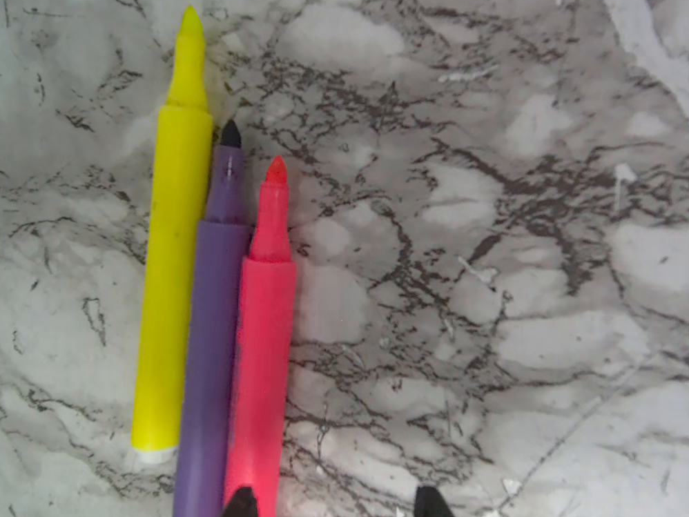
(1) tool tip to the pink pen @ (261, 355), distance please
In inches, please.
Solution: 1.7 inches
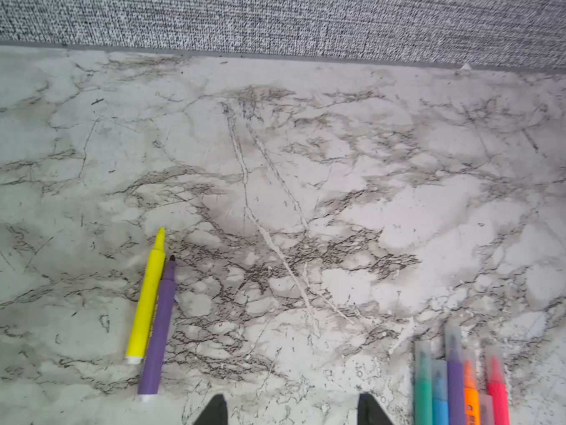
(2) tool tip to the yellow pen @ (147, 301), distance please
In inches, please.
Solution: 8.1 inches
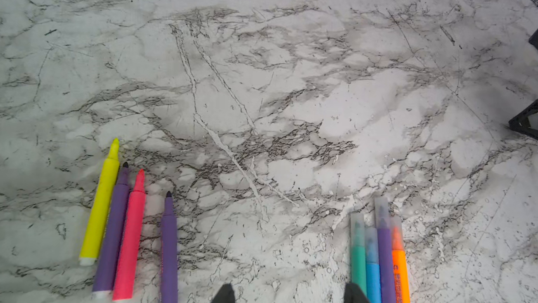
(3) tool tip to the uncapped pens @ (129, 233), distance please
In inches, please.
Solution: 8.7 inches
